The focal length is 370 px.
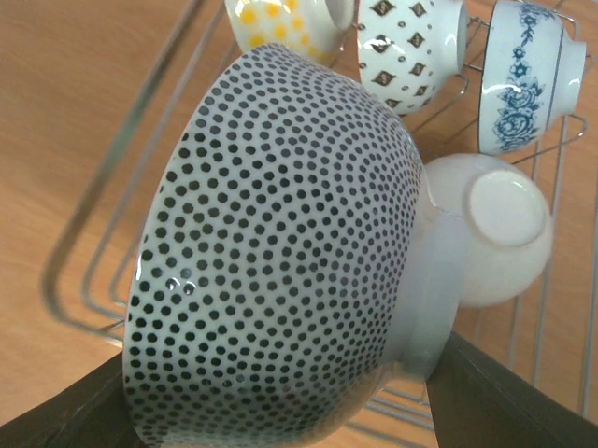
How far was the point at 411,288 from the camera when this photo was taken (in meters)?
0.078

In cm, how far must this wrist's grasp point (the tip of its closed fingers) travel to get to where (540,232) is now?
20.2

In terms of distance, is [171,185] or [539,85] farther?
[539,85]

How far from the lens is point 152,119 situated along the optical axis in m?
0.328

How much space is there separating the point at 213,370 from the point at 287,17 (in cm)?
24.2

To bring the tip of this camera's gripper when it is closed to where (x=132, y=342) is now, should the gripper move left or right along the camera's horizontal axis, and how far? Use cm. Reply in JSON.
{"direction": "left", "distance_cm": 2.8}

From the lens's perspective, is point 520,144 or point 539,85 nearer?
point 539,85

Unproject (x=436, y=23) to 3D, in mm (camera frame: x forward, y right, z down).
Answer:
(235, 91, -128)

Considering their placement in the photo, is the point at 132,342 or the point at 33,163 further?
the point at 33,163

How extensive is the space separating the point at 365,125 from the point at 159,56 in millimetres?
332

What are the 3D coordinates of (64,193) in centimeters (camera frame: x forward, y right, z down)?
(30.0, -19.1, -2.3)

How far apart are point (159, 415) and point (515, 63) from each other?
27.1 cm

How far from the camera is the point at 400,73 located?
0.245 metres

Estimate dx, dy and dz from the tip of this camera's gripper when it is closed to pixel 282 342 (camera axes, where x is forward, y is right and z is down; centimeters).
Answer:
(-3.2, -0.3, -1.3)

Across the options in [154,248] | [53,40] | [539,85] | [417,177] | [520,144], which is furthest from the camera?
[53,40]

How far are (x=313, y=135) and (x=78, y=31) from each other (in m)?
0.385

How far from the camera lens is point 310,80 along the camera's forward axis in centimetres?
7.9

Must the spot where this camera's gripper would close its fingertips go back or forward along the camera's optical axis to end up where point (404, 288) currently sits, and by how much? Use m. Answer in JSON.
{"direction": "back", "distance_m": 0.018}

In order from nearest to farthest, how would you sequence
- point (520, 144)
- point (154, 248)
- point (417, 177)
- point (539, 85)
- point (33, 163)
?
point (154, 248), point (417, 177), point (539, 85), point (520, 144), point (33, 163)

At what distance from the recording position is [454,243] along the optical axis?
86mm

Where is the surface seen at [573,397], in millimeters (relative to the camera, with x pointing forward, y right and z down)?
(291, 222, 141)

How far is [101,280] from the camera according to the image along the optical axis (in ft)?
0.931

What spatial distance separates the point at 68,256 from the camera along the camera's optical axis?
0.937 feet

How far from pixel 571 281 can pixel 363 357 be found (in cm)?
33.9

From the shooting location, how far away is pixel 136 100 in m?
0.328

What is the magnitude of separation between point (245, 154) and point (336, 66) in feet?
1.101

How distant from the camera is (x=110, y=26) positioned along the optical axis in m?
0.352
